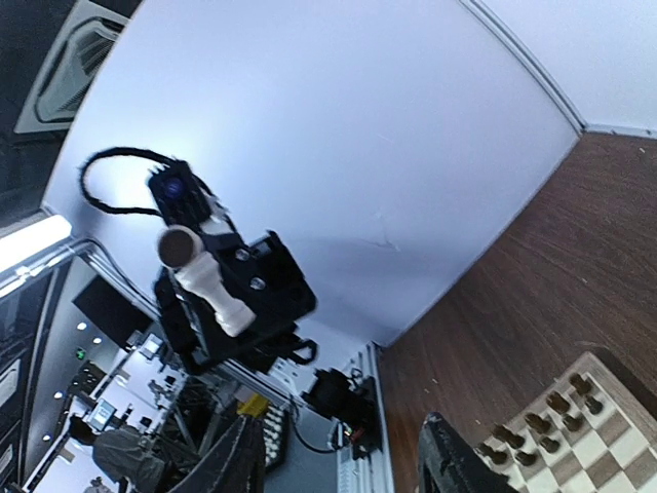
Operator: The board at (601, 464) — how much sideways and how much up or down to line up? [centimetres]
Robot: Right by 25.0cm and down by 19.0cm.
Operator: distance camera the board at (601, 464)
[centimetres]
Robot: 21.4cm.
